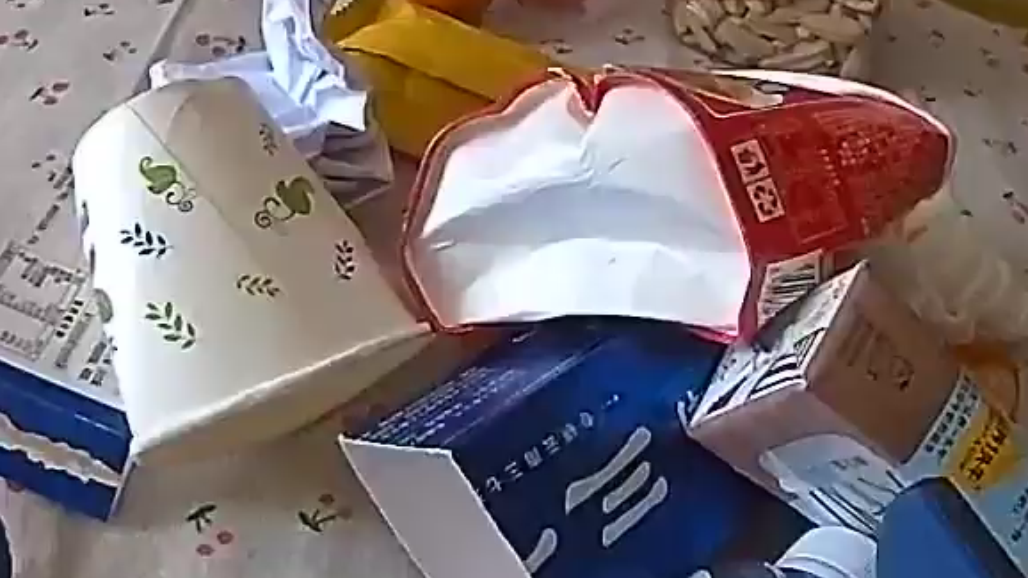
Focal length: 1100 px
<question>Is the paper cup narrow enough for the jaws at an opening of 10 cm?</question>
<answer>yes</answer>
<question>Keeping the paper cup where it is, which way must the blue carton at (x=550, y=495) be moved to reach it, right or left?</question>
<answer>left</answer>
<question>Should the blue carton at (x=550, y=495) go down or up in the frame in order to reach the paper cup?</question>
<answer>up</answer>
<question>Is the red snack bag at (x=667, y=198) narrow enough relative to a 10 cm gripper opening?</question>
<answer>yes</answer>
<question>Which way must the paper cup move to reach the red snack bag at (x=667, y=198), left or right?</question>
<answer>right</answer>
